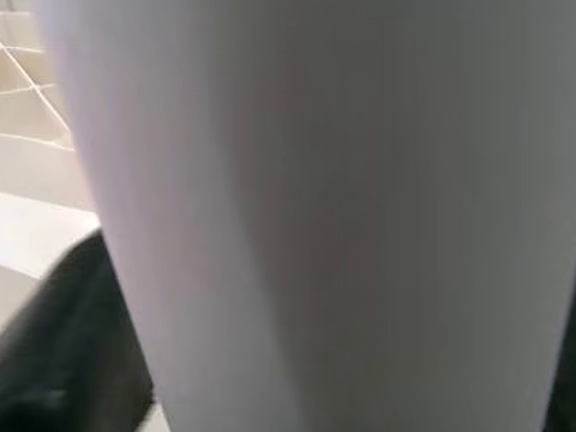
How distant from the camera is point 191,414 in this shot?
64 mm

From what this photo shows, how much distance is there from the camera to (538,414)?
0.07 metres

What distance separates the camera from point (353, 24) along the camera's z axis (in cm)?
4.5

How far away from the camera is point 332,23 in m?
0.04

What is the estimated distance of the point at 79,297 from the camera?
64 mm

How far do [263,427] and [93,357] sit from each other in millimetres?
19

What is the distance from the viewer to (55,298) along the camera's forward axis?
64mm

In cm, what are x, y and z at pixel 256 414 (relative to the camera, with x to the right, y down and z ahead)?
(-0.3, 2.0, 5.9)

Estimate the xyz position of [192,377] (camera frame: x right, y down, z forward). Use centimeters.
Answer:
(-1.0, 1.7, 6.1)

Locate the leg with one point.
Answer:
(346, 163)

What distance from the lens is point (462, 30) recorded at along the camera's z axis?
0.05m

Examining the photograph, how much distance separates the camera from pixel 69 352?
60 millimetres
